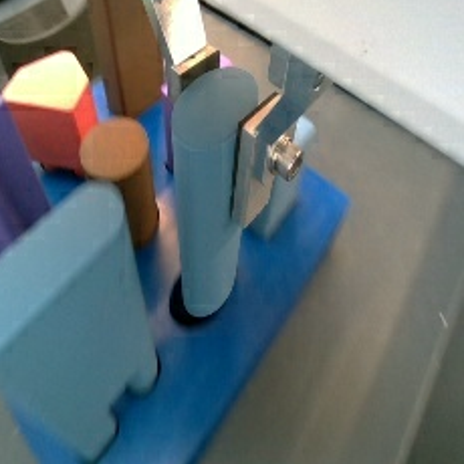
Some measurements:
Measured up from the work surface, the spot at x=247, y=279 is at 5 cm.
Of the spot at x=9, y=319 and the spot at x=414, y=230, the spot at x=414, y=230 is lower.
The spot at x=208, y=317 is 5 cm above the work surface.
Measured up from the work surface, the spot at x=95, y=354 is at 11 cm.
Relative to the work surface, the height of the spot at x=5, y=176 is 13 cm.
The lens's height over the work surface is 22 cm.
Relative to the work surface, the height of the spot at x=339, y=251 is 0 cm.
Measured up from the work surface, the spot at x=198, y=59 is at 15 cm.
